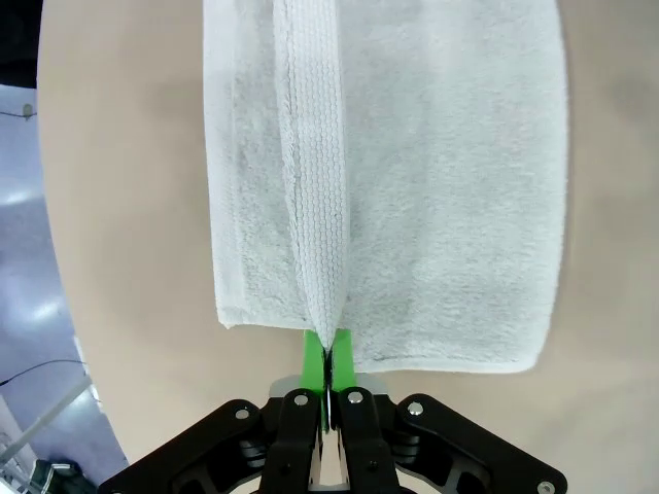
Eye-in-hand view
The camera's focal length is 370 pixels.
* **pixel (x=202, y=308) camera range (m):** 0.216
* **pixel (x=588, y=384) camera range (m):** 0.182
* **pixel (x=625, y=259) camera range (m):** 0.157
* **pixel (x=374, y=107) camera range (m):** 0.162
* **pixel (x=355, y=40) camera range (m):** 0.152
